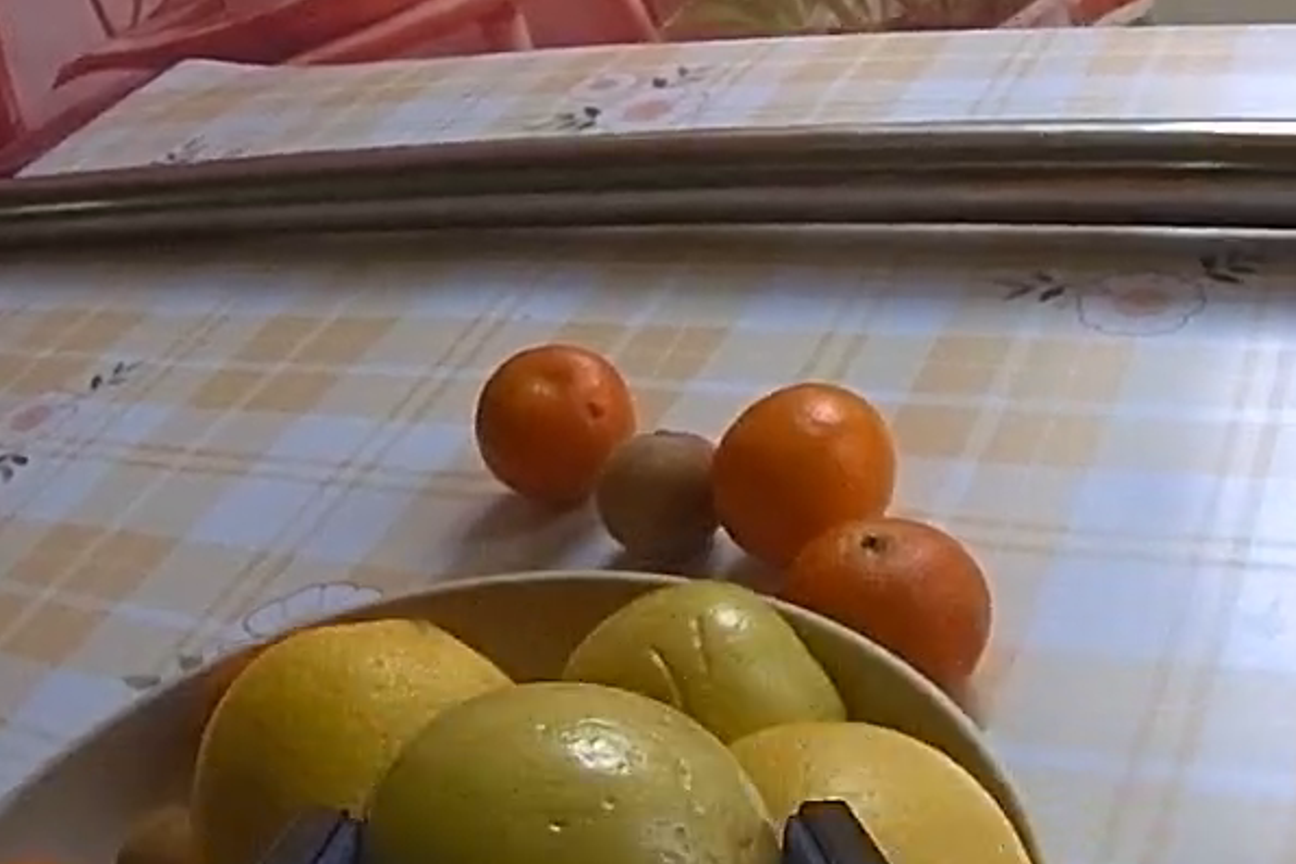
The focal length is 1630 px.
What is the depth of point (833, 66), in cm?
54.9
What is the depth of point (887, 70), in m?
0.536
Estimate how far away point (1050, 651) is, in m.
0.285
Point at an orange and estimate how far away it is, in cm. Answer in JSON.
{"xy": [800, 464], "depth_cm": 31.1}
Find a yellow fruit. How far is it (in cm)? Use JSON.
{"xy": [316, 710], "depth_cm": 22.1}
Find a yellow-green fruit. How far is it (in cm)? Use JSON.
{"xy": [569, 858], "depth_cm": 12.5}
